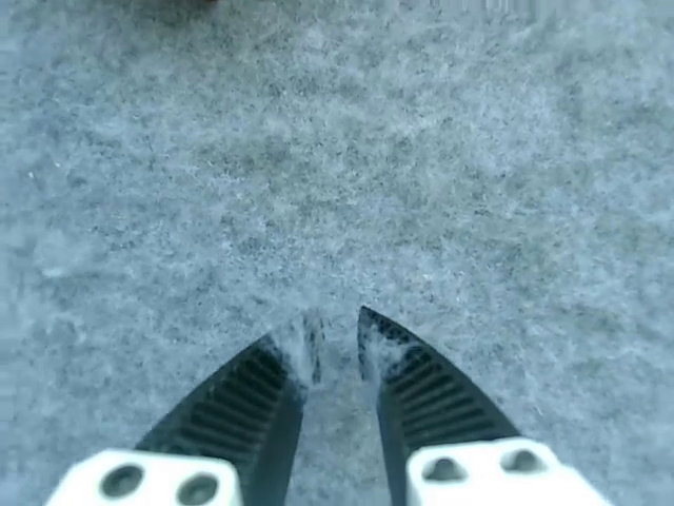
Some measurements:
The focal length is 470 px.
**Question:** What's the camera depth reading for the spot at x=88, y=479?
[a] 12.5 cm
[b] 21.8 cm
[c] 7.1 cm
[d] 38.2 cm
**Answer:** [c]

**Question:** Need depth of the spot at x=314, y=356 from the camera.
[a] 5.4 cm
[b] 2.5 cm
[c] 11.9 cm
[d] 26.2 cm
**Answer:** [c]

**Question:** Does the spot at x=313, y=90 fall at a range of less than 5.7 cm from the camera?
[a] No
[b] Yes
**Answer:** [a]

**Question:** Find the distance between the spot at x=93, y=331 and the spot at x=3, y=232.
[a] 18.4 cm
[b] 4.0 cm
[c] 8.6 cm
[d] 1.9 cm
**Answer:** [b]

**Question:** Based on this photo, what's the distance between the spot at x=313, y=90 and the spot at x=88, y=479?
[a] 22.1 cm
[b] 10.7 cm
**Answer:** [b]

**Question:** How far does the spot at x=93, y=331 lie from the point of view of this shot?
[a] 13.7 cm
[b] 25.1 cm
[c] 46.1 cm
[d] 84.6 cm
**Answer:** [a]

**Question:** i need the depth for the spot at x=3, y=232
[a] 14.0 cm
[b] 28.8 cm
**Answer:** [a]

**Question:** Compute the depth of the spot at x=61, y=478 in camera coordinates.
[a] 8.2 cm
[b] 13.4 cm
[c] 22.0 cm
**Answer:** [b]

